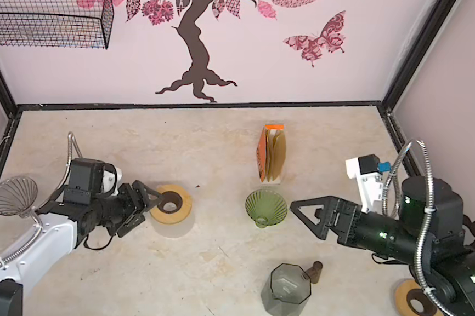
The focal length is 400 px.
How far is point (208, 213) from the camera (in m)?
0.994
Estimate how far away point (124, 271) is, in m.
0.906
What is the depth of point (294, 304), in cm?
77.7
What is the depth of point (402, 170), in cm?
108.9
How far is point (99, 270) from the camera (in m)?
0.903
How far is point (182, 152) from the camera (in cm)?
112.0
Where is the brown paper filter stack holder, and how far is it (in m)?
(271, 149), 1.032 m
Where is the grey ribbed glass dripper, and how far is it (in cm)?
(11, 197), 96.8 cm
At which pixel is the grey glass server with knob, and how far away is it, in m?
(287, 291), 0.917 m
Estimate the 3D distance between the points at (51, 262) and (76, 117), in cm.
69.6
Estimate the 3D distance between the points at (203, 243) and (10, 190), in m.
0.485
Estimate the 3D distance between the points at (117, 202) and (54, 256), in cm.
21.3
